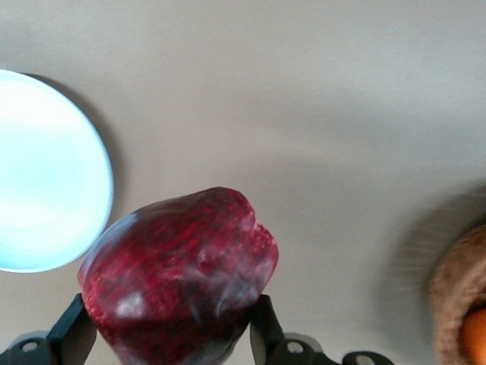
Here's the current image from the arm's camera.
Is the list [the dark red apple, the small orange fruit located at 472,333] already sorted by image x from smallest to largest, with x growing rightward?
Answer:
yes
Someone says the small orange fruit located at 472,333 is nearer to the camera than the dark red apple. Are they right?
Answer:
no
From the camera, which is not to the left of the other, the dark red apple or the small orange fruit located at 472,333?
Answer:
the small orange fruit
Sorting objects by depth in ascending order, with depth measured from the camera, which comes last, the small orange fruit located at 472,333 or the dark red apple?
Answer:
the small orange fruit
